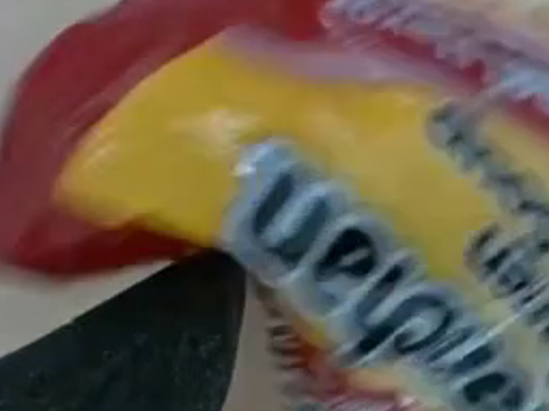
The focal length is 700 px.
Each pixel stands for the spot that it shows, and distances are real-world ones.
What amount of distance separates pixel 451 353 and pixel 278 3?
0.194 feet

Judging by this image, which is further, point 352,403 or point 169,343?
point 352,403

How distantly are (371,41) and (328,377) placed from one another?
5.0 cm

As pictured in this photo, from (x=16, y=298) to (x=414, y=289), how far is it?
0.074 m

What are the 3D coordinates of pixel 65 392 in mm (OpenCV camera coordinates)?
(-18, 16, 65)

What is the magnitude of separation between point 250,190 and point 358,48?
26mm

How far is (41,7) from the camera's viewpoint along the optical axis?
12.5 cm

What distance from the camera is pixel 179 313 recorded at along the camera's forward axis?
0.084 metres

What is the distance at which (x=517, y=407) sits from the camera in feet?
0.377

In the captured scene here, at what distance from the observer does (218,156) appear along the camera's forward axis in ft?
0.306

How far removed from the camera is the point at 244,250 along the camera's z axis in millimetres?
95

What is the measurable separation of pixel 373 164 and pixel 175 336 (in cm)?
3.6

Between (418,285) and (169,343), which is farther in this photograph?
(418,285)

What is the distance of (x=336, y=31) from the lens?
3.88 inches

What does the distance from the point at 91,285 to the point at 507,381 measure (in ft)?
0.253

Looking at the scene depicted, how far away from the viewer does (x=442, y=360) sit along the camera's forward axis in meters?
0.108

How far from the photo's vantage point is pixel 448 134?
10.2 centimetres

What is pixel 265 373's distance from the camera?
151mm

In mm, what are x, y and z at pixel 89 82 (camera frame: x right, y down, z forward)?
(-24, -17, 96)

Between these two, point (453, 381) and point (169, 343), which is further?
point (453, 381)

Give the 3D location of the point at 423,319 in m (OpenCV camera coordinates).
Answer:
(0.022, 0.017, 0.104)
